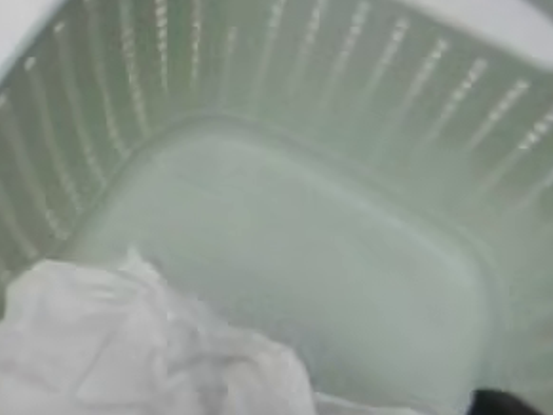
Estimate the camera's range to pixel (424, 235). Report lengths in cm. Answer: 33.2 cm
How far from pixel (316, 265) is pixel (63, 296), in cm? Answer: 10.2 cm
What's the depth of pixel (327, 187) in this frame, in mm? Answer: 335 mm
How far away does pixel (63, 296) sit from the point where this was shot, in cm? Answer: 25.3 cm
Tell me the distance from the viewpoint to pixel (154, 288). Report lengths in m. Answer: 0.258 m
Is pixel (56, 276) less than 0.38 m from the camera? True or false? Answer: true
